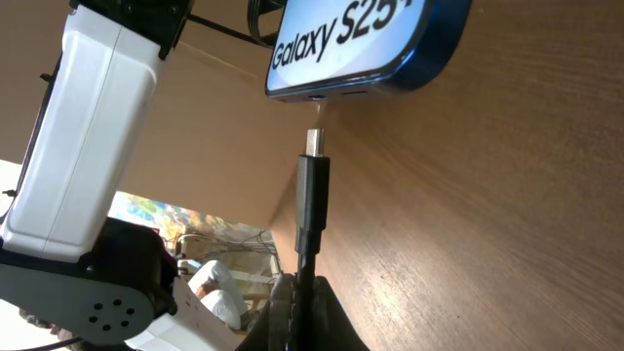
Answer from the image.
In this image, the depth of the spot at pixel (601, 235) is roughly 10.6 inches.
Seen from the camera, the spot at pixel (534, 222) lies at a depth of 12.5 inches.
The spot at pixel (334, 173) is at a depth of 27.8 inches.
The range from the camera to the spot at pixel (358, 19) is 2.5 inches.
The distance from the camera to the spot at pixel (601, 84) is 12.0 inches.
